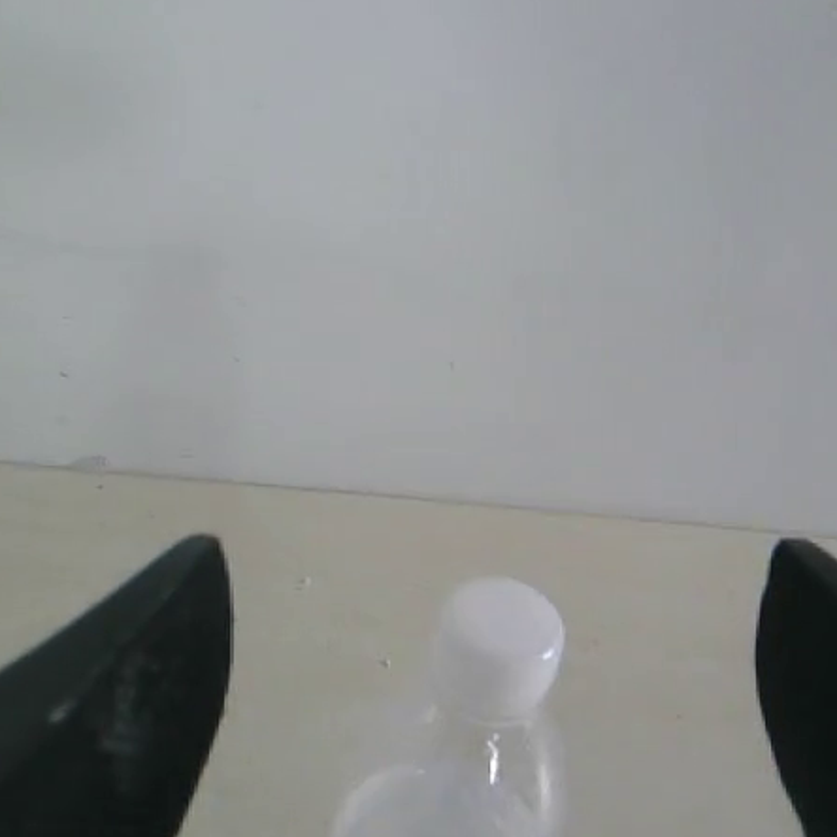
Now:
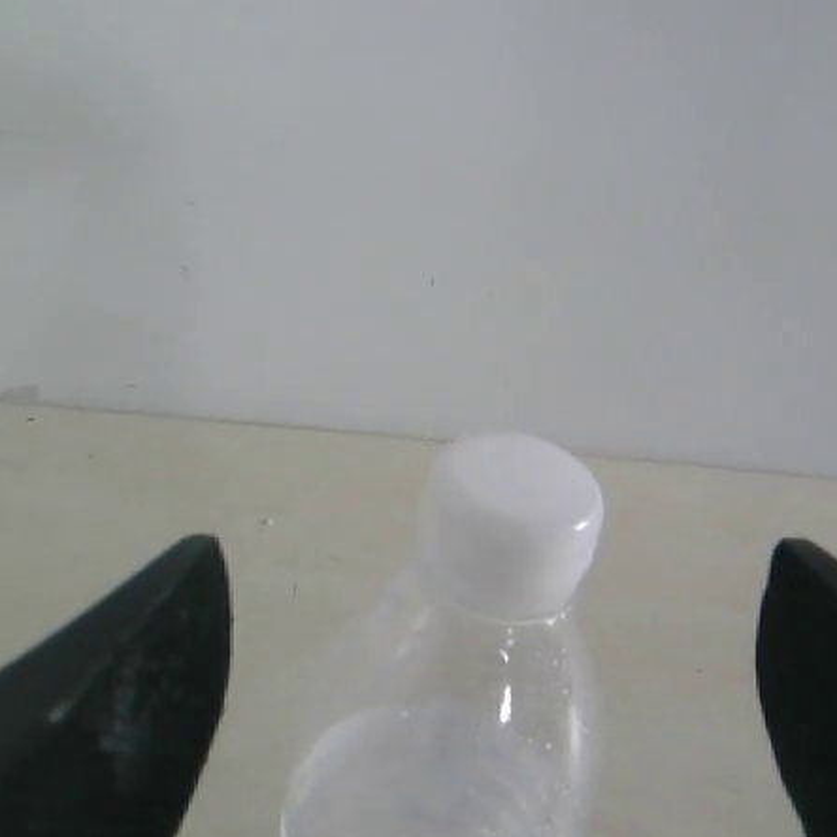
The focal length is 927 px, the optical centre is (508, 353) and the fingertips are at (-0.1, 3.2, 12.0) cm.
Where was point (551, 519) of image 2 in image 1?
[524, 652]
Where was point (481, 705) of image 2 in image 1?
[479, 768]
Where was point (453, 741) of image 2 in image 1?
[459, 793]
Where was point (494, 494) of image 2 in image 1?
[484, 632]
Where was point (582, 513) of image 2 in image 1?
[548, 645]
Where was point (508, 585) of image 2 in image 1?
[491, 699]
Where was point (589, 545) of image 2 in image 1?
[552, 669]
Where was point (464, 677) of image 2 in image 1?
[464, 746]
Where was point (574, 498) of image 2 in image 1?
[542, 635]
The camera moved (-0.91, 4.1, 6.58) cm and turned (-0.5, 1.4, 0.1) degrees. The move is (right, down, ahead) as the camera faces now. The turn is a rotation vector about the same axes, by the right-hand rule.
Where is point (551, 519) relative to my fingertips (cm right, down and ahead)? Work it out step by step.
In image 1: (524, 652)
Lens distortion: small
With the camera's turn undone = (524, 652) rotated by (0.5, -1.4, -0.1) degrees = (502, 643)
Shift in y = 643 - 519 = 124 px
Pixels from centre = 643 - 353 = 290 px
Depth = (focal length * move down - pixels from centre * move ahead) / shift = (927 * 4.1 - 290 * 6.58) / 124 = (3800.7 - 1908.2) / 124 = 1892.5 / 124 = 15.3 cm
Right of the camera = (x - centre x) * depth / focal length = (551 - 508) * 15.3 / 927 = 0.7 cm
Down from the camera = (y - centre y) * depth / focal length = (519 - 353) * 15.3 / 927 = 2.7 cm
Offset = (right, down, depth) - fingertips = (0.7, 2.7, 15.3) - (-0.1, 3.2, 12.0) = (0.8, -0.5, 3.3) cm
Is that point where the fingertips would close? no
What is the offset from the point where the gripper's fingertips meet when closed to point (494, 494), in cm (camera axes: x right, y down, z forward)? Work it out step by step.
In image 1: (484, 632)
Lens distortion: small
With the camera's turn undone = (484, 632) rotated by (0.5, -1.4, -0.1) degrees = (462, 624)
Shift in y = 624 - 494 = 130 px
Pixels from centre = 624 - 353 = 271 px
Depth = (focal length * move down - pixels from centre * move ahead) / shift = (927 * 4.1 - 271 * 6.58) / 130 = (3800.7 - 1783.18) / 130 = 2017.52 / 130 = 15.5 cm
Right of the camera = (x - centre x) * depth / focal length = (494 - 508) * 15.5 / 927 = -0.2 cm
Down from the camera = (y - centre y) * depth / focal length = (494 - 353) * 15.5 / 927 = 2.4 cm
Offset = (right, down, depth) - fingertips = (-0.2, 2.4, 15.5) - (-0.1, 3.2, 12.0) = (-0.1, -0.8, 3.5) cm
Is that point where the fingertips would close? no
